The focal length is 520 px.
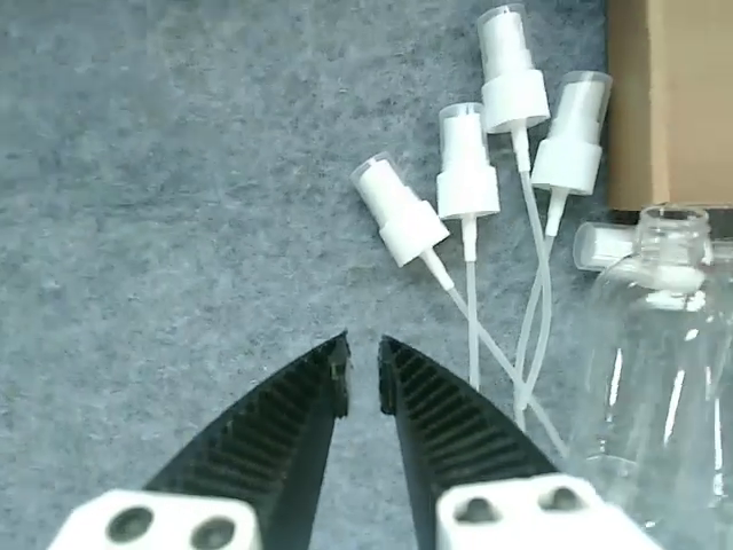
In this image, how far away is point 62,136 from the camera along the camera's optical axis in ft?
0.740

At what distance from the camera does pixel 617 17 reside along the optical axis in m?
0.180

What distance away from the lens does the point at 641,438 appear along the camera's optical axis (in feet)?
0.699

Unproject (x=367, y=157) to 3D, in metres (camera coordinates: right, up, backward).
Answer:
(0.001, 0.048, -0.213)

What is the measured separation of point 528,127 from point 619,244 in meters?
0.057

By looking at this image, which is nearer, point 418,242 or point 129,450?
point 418,242

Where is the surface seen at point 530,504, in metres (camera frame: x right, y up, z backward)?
(0.024, -0.033, -0.074)

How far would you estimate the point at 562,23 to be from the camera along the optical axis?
20.2 cm

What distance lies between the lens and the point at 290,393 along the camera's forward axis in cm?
11.0

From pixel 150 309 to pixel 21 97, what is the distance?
10.8 centimetres

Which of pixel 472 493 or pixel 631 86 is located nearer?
pixel 472 493

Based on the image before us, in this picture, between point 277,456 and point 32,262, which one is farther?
point 32,262

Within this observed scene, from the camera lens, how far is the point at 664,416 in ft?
0.693

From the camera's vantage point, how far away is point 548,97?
0.671ft

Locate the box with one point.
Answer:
[670,104]

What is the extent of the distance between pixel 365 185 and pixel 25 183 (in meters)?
0.152

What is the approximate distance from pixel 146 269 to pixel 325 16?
0.430 feet

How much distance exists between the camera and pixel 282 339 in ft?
0.733

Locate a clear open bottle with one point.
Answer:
[653,332]
